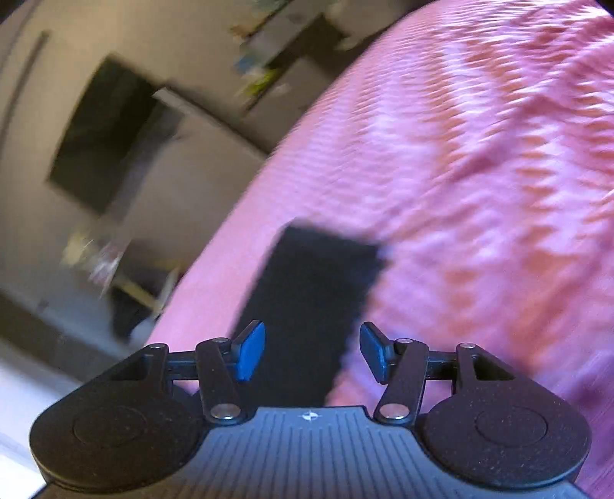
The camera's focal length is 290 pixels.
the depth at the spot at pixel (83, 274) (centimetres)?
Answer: It's 208.7 centimetres away.
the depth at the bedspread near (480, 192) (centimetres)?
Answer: It's 15.2 centimetres away.
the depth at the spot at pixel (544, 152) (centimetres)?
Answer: It's 12.3 centimetres away.
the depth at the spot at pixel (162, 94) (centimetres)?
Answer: It's 143.6 centimetres away.
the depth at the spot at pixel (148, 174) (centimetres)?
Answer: It's 183.7 centimetres away.
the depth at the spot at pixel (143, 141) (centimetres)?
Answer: It's 169.5 centimetres away.
